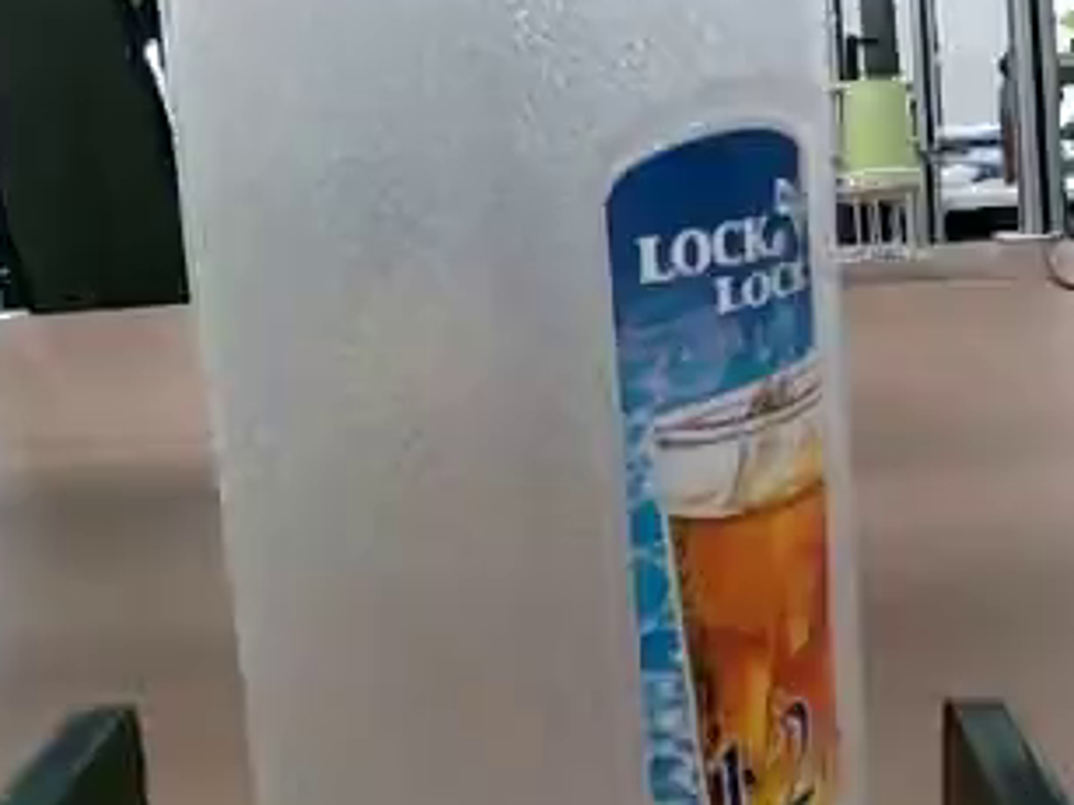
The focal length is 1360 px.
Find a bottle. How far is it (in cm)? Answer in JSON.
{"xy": [523, 271], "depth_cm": 15.3}
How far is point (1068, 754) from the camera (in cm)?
35.4
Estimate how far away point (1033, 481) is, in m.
0.597
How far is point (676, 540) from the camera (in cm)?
15.9
